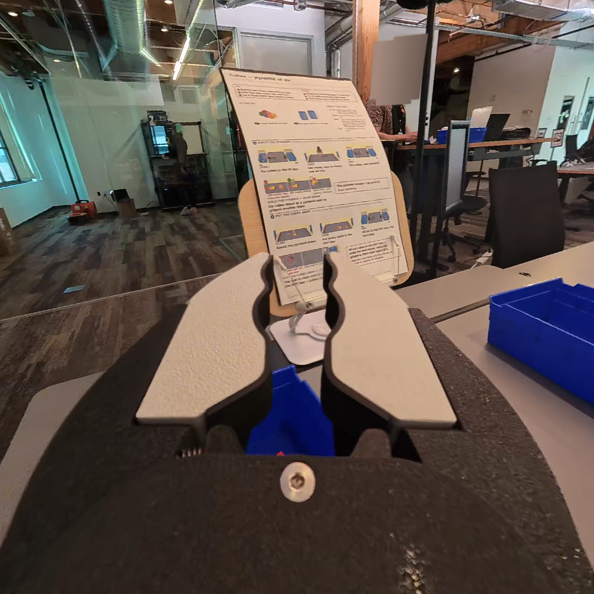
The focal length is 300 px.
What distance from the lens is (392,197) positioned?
1.896ft

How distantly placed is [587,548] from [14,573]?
47.5cm

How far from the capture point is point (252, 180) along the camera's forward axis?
472mm

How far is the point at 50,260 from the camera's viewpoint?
12.264 feet

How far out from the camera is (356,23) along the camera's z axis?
98.88 inches

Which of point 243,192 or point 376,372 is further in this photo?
point 243,192

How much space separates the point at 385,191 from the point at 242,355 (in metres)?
0.57

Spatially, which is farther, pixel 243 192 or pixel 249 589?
pixel 243 192

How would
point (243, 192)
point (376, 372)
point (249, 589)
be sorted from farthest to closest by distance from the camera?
1. point (243, 192)
2. point (376, 372)
3. point (249, 589)

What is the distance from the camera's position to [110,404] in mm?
67

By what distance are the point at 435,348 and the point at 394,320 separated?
1.4 centimetres

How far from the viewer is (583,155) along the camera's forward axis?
145.55 inches

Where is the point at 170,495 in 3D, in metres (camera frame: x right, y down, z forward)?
(-0.020, 0.031, 0.051)

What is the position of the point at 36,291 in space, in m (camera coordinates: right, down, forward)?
(-2.465, -0.073, 2.878)

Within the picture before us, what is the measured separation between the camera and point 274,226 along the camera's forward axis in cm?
48.5

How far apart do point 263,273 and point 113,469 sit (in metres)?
0.07

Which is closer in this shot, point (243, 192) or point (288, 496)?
point (288, 496)

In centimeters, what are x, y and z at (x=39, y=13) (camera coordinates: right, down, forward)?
(-367.8, -407.9, 400.3)

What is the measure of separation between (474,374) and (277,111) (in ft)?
1.86

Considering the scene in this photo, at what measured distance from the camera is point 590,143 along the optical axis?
3656mm

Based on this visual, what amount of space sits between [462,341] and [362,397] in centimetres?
64.3

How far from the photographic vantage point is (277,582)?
43 millimetres

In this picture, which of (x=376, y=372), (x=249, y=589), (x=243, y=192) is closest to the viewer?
(x=249, y=589)
